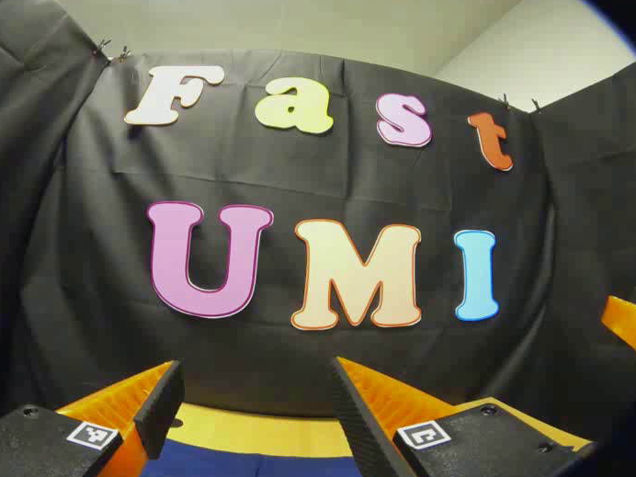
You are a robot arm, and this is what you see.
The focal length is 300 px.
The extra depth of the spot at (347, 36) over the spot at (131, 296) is 941 millimetres.
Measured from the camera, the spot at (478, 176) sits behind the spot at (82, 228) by 229 millimetres.
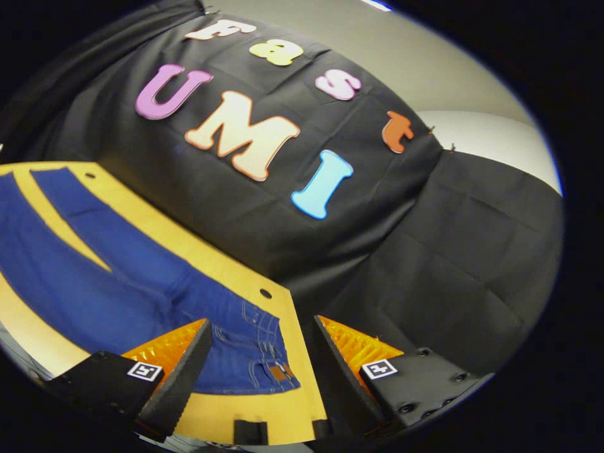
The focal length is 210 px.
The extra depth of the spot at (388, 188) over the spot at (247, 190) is 211 millimetres.
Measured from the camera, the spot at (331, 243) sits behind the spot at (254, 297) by 246 millimetres.
